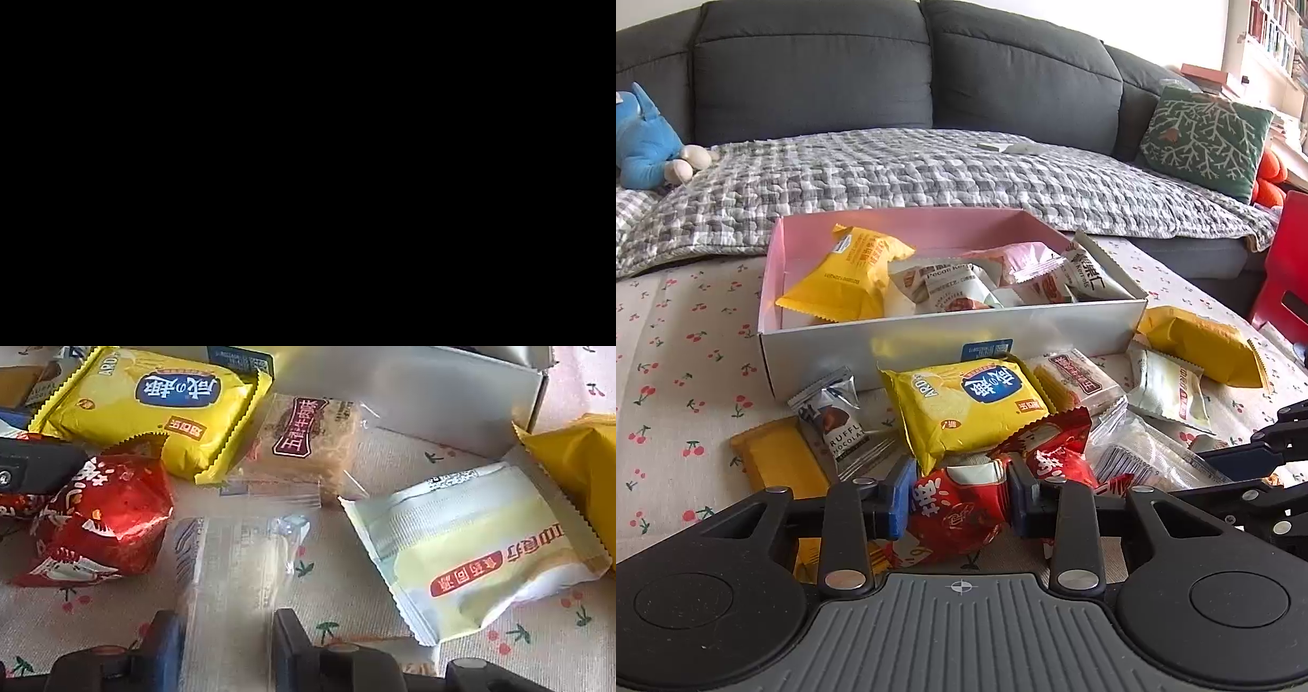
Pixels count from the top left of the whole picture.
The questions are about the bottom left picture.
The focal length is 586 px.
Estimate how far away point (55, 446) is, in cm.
19.1
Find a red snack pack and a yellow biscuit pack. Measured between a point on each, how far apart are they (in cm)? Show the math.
Red snack pack: at (104, 523), depth ≈ 18.0 cm
Yellow biscuit pack: at (151, 413), depth ≈ 22.4 cm
Gap across the image ≈ 4.1 cm
Depth gap = 22.4 − 18.0 = 4.4 cm
Total distance = √(gap across the image² + depth gap²) = √(4.1² + 4.4²) = 6.0 cm
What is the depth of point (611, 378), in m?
0.25
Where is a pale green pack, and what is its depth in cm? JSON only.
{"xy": [473, 547], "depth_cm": 17.8}
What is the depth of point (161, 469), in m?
0.20
